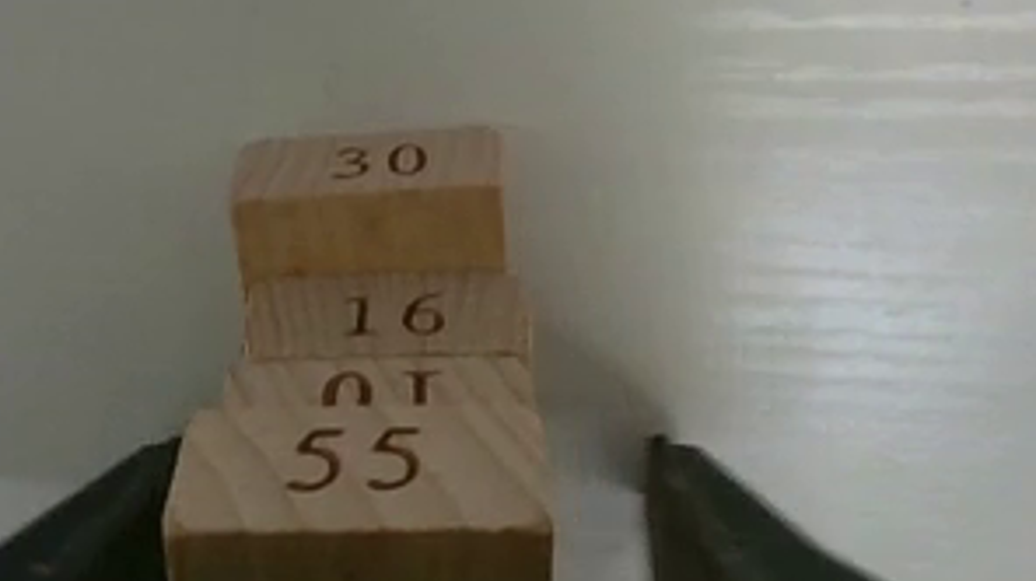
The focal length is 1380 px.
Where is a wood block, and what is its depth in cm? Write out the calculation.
Pixel: (327, 201)
Endpoints: (232, 214), (501, 196)
Apparent size = √((501 - 232)² + (214 - 196)²) = 270 px
Real size ≈ 2.4 cm
Distance from the camera = focal length · real size / apparent size = 1380 · 2.4 / 270 = 12.3 cm
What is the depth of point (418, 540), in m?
0.087
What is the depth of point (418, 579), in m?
0.088
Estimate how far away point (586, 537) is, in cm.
15.6
